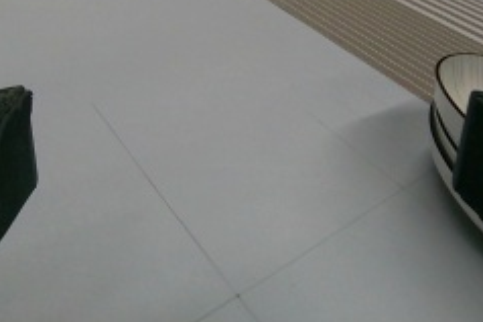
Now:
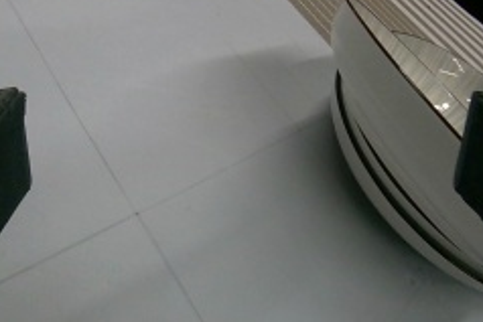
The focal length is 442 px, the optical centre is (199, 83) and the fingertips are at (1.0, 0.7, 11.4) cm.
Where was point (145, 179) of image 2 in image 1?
[242, 257]
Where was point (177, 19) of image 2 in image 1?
[253, 98]
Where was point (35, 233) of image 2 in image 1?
out of view
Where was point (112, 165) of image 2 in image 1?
[206, 246]
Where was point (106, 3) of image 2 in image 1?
[182, 94]
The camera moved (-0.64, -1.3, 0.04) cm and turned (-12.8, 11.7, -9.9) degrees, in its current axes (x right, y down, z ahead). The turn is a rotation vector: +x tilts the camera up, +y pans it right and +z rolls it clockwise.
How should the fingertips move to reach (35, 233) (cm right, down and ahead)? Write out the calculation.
Same point in image 1: out of view, so can't triangulate
Depth ≈ 16.4 cm
Right of the camera = (x - centre x) × depth / focal length = (35 - 199) × 16.4 / 442 = -6.1 cm
Down from the camera = (y - centre y) × depth / focal length = (233 - 83) × 16.4 / 442 = 5.6 cm
Offset = (right, down, depth) - fingertips = (-6.1, 5.6, 16.4) - (1.0, 0.7, 11.4) = (-7.1, 4.9, 5.0) cm
Between the fingers? no
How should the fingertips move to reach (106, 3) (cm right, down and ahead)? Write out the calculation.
Same point in image 1: (182, 94)
Lens distortion: small
Corrected for the turn = (182, 94) rotated by (12.8, -11.7, 9.9) degrees = (95, -18)
Shift in y = -18 - 3 = -21 px
Pixels from centre = -18 - 83 = -101 px
Depth = (focal length × move down - pixels from centre × move ahead) / shift = (442 × (-1.3) - (-101) × 0.04) / (-21) = (-574.6 - (-4.04)) / (-21) = -570.56 / (-21) = 27.2 cm
Right of the camera = (x - centre x) × depth / focal length = (106 - 199) × 27.2 / 442 = -5.7 cm
Down from the camera = (y - centre y) × depth / focal length = (3 - 83) × 27.2 / 442 = -4.9 cm
Offset = (right, down, depth) - fingertips = (-5.7, -4.9, 27.2) - (1.0, 0.7, 11.4) = (-6.7, -5.6, 15.8) cm
Between the fingers? no
